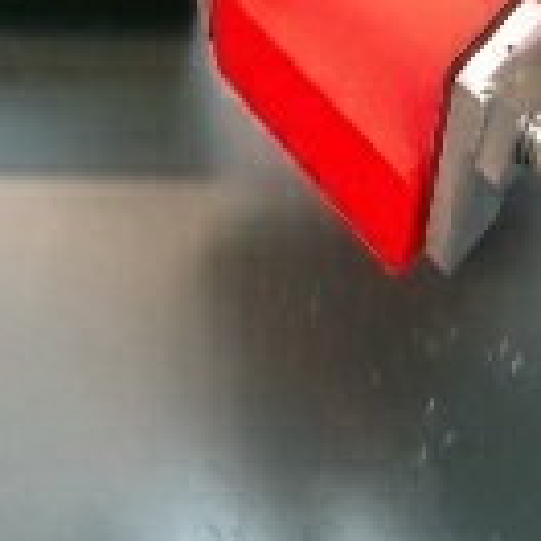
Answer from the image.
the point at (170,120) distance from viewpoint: 20.2 centimetres.
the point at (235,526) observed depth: 15.7 centimetres.
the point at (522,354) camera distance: 16.9 centimetres.
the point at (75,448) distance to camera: 16.6 centimetres.
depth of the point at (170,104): 20.4 centimetres.
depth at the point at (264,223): 18.7 centimetres.
